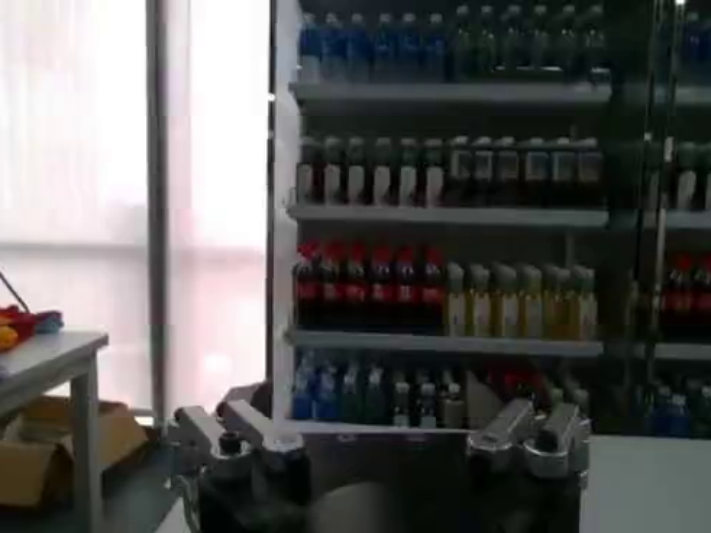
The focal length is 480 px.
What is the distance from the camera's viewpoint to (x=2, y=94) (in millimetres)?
1995

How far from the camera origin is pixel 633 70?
1246 mm

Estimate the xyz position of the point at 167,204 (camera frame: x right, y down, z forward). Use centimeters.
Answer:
(-79.3, -25.8, 199.0)

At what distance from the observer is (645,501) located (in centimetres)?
45.5

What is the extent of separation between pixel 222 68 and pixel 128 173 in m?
0.590

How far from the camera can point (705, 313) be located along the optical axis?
52.60 inches

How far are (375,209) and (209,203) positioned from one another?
3.053ft

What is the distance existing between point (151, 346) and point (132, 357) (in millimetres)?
126

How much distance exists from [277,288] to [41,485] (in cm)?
108.6

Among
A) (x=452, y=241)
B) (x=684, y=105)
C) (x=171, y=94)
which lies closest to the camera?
(x=684, y=105)

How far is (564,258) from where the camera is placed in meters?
1.654

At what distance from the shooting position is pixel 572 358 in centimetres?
150.3

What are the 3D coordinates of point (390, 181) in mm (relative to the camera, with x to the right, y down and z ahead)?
(97, -240, 1365)

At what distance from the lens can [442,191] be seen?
1.375 metres

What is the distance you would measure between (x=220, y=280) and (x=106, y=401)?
0.711 m

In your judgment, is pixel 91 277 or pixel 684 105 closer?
pixel 684 105

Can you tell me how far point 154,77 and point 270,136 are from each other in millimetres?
1028

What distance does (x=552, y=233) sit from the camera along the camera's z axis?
1.654 meters

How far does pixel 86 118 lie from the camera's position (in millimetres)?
1992

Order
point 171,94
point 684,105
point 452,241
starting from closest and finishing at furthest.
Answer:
point 684,105
point 452,241
point 171,94

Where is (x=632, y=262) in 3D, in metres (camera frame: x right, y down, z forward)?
(0.700, -0.009, 1.222)

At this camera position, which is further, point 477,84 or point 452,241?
point 452,241

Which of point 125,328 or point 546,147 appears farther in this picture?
point 125,328
